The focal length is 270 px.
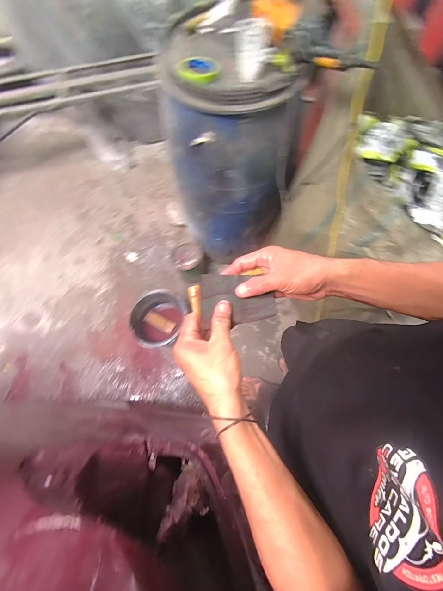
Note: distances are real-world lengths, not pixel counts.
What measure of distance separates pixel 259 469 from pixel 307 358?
25.8cm

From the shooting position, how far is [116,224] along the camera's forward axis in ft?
5.277

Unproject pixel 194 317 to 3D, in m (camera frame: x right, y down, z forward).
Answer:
(-0.038, 0.031, 0.370)

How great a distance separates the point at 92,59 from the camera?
1310 mm

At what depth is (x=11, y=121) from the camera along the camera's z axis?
1362 mm

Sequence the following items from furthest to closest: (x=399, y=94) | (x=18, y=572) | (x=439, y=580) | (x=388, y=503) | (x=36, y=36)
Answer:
(x=36, y=36) → (x=399, y=94) → (x=18, y=572) → (x=388, y=503) → (x=439, y=580)

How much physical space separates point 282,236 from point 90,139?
4.341 feet

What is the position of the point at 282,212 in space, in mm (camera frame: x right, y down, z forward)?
(233, -313, 1012)

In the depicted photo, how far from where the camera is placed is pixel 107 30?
1224 mm

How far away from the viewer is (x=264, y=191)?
0.917 meters

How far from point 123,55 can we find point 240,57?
1058mm

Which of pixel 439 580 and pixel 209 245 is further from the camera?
pixel 209 245

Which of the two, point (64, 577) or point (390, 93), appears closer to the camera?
point (64, 577)

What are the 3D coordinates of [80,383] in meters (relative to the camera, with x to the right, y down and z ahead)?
(-0.695, 0.435, 1.317)

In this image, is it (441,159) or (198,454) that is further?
(441,159)

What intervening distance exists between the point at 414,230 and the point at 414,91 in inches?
14.93

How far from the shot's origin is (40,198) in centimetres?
165.8

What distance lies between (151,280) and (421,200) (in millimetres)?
1202

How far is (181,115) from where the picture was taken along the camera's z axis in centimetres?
70.9

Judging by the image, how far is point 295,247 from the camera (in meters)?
1.022

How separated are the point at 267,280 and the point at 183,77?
0.612 metres

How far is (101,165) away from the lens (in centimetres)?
165.2

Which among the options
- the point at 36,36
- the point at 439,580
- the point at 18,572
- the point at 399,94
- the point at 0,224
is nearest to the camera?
the point at 439,580
